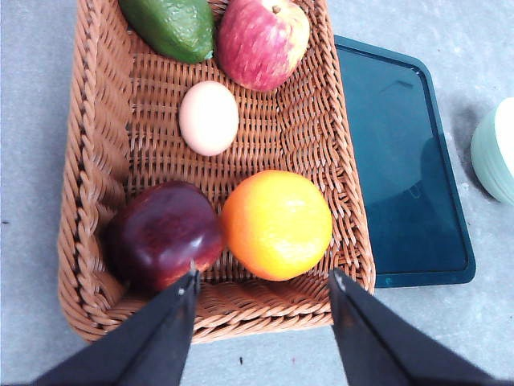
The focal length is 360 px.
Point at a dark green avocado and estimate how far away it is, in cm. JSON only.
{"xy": [172, 26], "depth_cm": 26.7}
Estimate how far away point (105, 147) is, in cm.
22.8
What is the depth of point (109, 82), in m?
0.243
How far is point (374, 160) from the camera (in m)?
0.384
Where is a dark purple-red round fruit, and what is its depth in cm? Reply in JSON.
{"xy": [164, 233], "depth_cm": 20.1}
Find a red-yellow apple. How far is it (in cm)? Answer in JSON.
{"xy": [263, 41], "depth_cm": 27.2}
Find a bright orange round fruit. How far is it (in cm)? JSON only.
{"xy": [277, 223], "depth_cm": 23.2}
